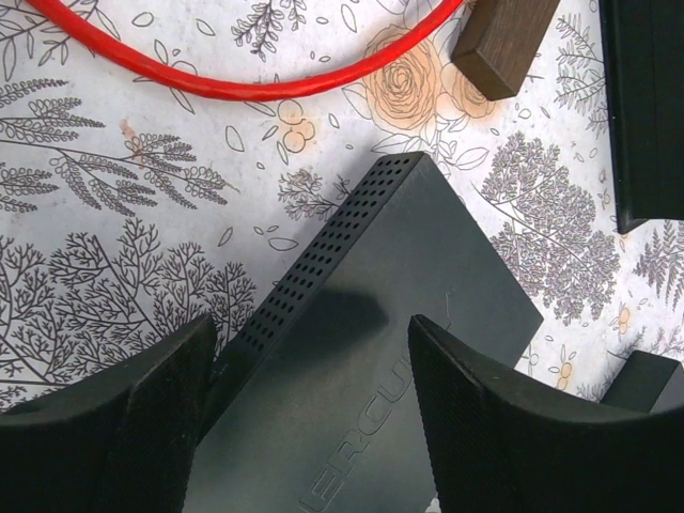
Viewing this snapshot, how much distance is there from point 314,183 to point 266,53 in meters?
0.046

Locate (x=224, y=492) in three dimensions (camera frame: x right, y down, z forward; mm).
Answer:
(-35, 70, 133)

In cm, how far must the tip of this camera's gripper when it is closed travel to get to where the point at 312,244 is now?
2.9

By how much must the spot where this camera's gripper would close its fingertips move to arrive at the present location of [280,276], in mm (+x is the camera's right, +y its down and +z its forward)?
(-12, -13, 13)

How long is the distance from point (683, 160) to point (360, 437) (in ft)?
0.699

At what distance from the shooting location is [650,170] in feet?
0.822

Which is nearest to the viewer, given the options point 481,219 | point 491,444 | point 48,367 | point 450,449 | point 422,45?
point 491,444

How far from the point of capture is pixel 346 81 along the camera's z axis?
0.159 metres

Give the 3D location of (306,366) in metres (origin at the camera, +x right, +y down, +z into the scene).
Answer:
(-0.011, 0.034, 0.143)

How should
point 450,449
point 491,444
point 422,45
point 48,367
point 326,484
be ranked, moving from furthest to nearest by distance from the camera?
point 422,45 > point 326,484 > point 48,367 > point 450,449 > point 491,444

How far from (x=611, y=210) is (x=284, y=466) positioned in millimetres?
231

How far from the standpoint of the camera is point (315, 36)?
15.9 centimetres

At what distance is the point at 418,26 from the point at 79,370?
162 mm

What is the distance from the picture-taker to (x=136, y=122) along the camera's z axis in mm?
132

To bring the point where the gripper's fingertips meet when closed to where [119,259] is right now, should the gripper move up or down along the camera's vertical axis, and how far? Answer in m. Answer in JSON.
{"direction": "up", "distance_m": 0.020}

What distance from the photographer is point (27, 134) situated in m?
0.118

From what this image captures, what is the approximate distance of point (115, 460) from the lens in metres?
0.074

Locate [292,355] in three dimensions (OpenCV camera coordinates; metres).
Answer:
(-0.015, 0.030, 0.140)

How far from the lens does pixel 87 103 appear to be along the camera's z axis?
4.90 inches

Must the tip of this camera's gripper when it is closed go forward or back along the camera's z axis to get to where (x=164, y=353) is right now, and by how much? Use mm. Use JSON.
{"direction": "back", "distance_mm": 44}

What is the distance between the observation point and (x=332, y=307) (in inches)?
5.73

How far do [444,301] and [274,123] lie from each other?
3.44 inches

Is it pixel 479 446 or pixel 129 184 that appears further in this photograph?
pixel 129 184

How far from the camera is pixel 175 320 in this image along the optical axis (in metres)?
0.144

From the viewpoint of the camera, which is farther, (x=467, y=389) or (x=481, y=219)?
(x=481, y=219)

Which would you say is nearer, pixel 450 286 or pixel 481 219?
pixel 450 286

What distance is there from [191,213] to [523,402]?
10.9 centimetres
